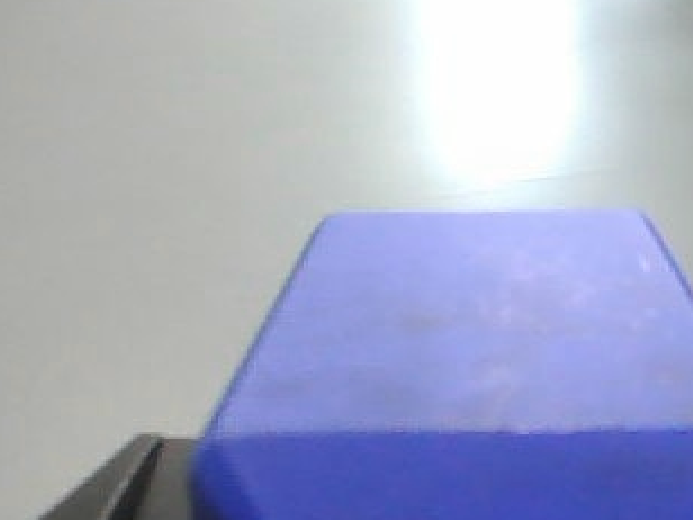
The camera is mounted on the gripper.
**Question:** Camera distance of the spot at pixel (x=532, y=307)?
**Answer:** 11.3 cm.

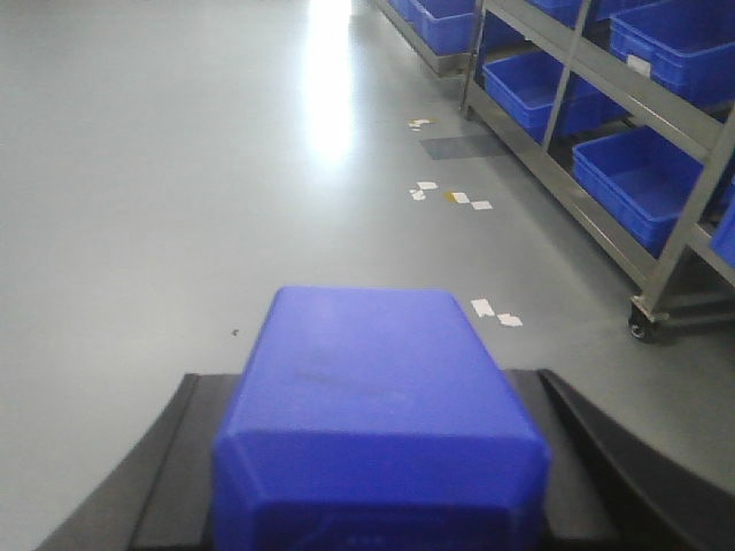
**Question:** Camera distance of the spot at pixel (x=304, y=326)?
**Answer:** 10.2 cm.

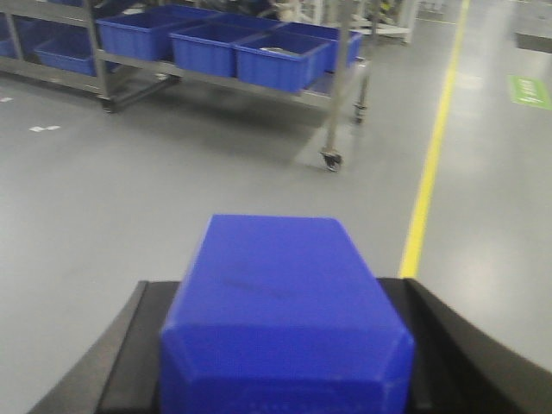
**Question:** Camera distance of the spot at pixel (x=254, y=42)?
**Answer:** 231.5 cm.

